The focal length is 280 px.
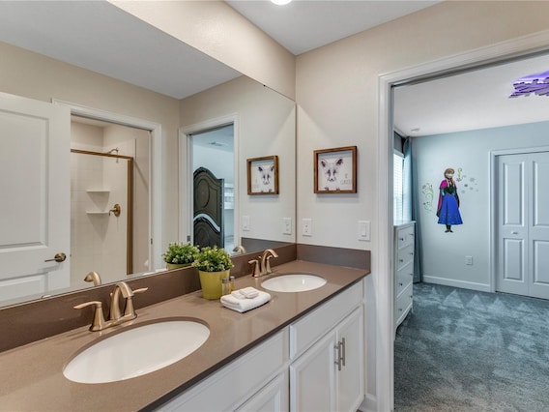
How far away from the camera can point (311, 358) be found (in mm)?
1230

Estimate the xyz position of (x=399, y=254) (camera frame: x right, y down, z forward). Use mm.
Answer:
(1269, 494, 2849)

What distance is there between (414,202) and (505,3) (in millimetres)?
3576

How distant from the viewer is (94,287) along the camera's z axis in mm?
1050

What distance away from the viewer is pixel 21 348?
86 centimetres

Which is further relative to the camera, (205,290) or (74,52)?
(205,290)

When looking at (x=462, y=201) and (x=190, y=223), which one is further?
(x=462, y=201)

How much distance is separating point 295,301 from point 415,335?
2.11 m

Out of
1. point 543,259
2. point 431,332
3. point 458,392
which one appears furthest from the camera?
point 543,259

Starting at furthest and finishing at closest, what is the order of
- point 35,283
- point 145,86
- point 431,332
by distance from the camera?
point 431,332 → point 145,86 → point 35,283

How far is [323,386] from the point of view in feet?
4.30

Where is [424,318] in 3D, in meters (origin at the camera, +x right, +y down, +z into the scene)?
(1.68, 1.26, 3.14)

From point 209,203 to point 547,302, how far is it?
4560 millimetres

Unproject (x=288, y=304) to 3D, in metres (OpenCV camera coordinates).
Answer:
(0.06, 0.43, 1.24)

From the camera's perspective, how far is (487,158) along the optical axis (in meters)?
4.03

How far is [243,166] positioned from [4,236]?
1.20m

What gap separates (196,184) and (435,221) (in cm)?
425

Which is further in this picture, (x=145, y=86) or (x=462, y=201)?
(x=462, y=201)

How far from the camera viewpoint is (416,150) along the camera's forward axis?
15.1 feet

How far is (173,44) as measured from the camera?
52.7 inches

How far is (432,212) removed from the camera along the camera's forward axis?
4511 millimetres

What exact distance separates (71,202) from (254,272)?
1001 mm

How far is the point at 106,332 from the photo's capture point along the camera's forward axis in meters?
0.96
